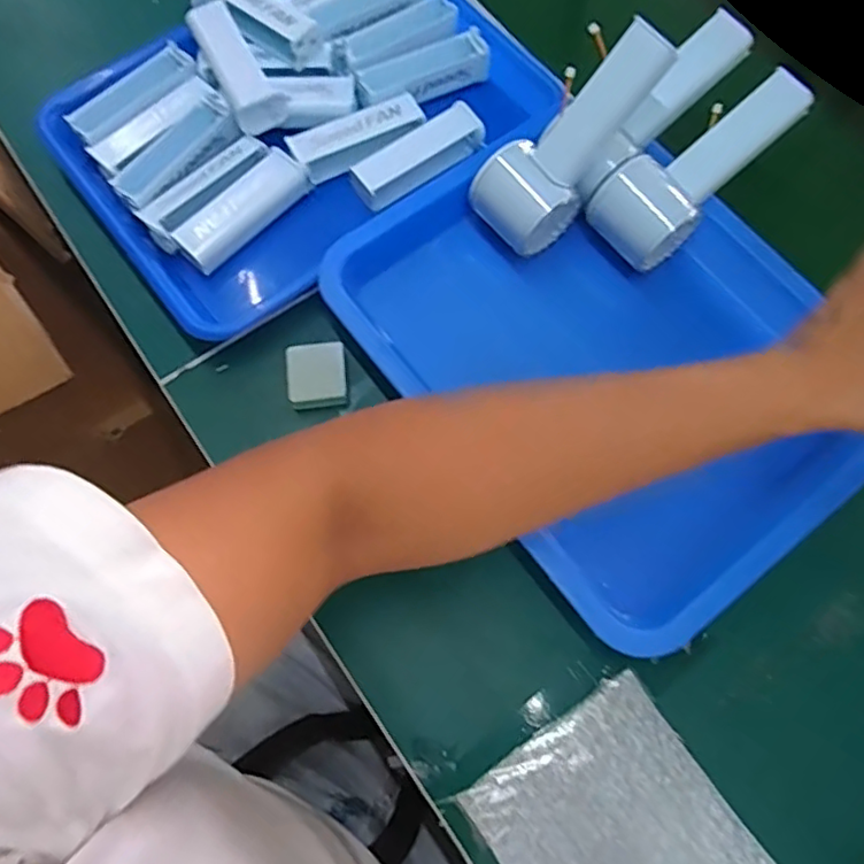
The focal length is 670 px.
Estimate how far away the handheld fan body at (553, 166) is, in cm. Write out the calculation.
Opposite edges: (672, 45), (491, 228)
True span ≈ 17.1 cm
Span in pixels = √((672 − 491)² + (228 − 45)²) = 257 px
Depth = focal length × true span ÷ span in pixels = 670 × 17.1 ÷ 257 = 44.6 cm
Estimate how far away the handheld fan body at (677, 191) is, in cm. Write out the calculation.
Opposite edges: (786, 70), (610, 246)
True span ≈ 17.1 cm
Span in pixels = √((786 − 610)² + (246 − 70)²) = 249 px
Depth = focal length × true span ÷ span in pixels = 670 × 17.1 ÷ 249 = 46.0 cm
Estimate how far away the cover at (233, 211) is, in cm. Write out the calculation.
Opposite edges: (187, 257), (298, 162)
True span ≈ 10.5 cm
Span in pixels = √((298 − 187)² + (257 − 162)²) = 146 px
Depth = focal length × true span ÷ span in pixels = 670 × 10.5 ÷ 146 = 48.2 cm
